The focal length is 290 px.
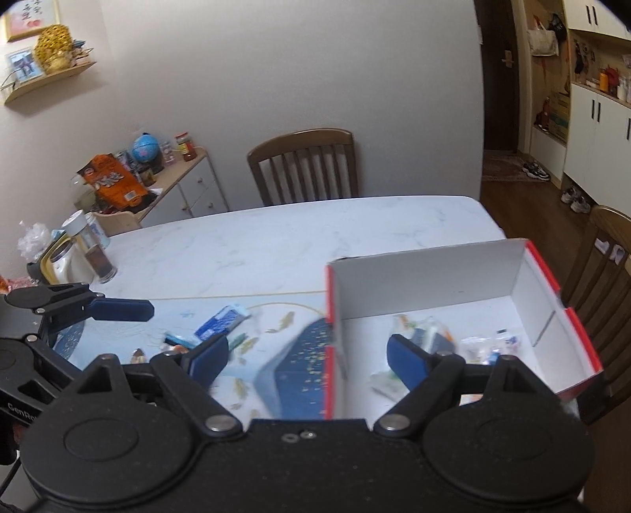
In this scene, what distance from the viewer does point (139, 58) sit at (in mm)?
928

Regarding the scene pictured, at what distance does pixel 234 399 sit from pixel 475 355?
319 millimetres

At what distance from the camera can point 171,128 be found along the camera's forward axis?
119.0cm

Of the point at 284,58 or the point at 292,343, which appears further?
the point at 284,58

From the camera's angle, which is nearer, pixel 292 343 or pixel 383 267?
pixel 383 267

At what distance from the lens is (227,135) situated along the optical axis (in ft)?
3.96

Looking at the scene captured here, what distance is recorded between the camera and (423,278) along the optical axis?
36.4cm

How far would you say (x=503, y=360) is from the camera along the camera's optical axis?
80 mm

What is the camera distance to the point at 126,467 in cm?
3.5

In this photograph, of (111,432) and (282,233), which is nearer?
(111,432)

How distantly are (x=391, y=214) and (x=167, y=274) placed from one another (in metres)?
0.51

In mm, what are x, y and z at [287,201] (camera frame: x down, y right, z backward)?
(-316, -99, -1328)

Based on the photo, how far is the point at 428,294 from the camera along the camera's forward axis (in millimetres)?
384

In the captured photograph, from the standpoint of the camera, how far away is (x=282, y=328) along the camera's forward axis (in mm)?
436

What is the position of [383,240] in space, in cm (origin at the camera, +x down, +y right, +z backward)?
(-5.6, 14.2, -54.5)

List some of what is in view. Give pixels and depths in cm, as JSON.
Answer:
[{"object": "smooth marbled table", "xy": [275, 245], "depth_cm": 60.1}]

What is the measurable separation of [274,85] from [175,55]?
490 mm

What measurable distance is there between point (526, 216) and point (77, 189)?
8.291 feet
